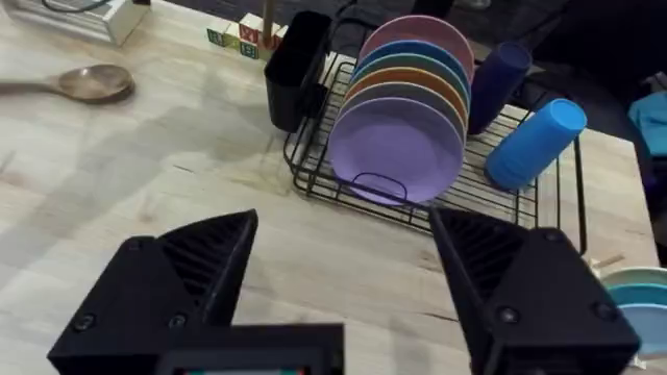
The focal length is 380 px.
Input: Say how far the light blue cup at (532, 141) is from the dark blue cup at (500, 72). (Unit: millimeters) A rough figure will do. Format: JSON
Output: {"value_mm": 105}
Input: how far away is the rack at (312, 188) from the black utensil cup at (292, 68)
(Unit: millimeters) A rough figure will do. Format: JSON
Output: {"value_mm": 177}
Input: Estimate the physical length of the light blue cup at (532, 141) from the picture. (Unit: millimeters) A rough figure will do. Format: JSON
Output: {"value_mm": 158}
